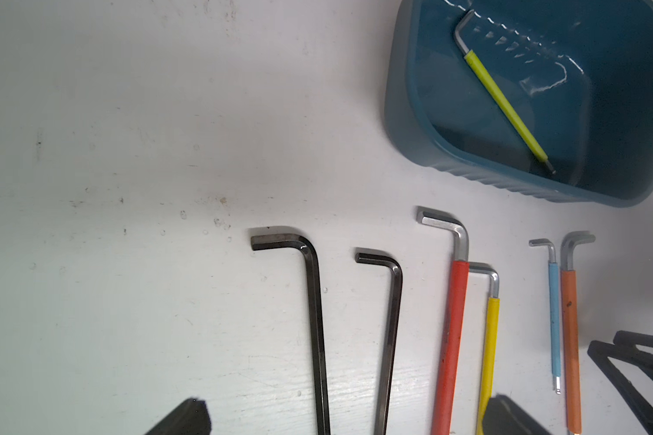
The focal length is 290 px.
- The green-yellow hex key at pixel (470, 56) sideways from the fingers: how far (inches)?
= right: 4.2
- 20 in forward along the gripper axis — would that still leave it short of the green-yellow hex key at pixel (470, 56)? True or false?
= False.
